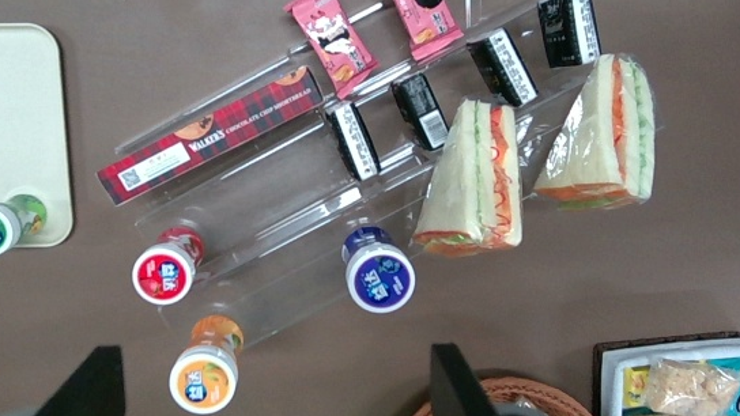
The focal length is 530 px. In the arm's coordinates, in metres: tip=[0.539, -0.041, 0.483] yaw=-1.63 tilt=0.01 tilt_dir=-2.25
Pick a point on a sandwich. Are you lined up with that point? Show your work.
Sandwich: pixel (469, 212)
Spot straight below the gripper: (304, 160)
Error right in the picture: about 0.130 m
Error up in the picture: about -0.016 m
Picture right, in the arm's axes = (cos(yaw), sin(yaw)) = (cos(-1.63), sin(-1.63)) = (-0.059, -0.998)
Picture up, in the arm's axes = (-sin(yaw), cos(yaw)) = (0.998, -0.059)
Move = error right * picture right + error up * picture up = 0.130 * (-0.059, -0.998) + (-0.016) * (0.998, -0.059) = (-0.024, -0.129) m
Target = tip + move = (0.539, -0.041) + (-0.024, -0.129) = (0.515, -0.170) m
Distance to move = sqrt((-0.024)^2 + (-0.129)^2) = 0.131 m
Lined up (within 0.02 m)? 0.131 >= 0.02, so no
